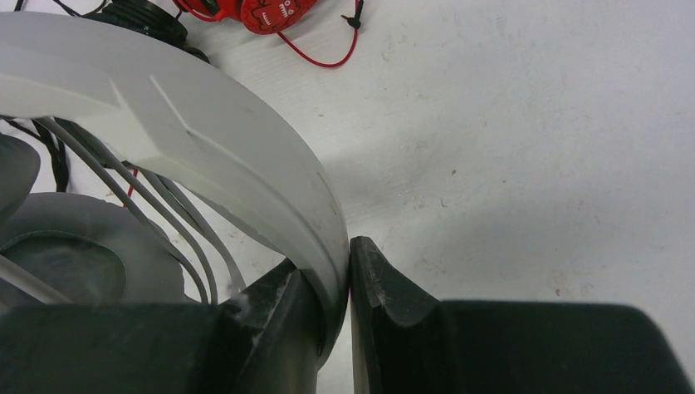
The distance from the camera to the spot at pixel [318, 150] is 340 mm.
The spot at pixel [295, 70] has a depth from the camera of 347 mm.
The range from the camera to the spot at pixel [531, 51] is 311 mm.
The distance of the spot at pixel [230, 68] from the spot at pixel [318, 150] is about 125 mm.
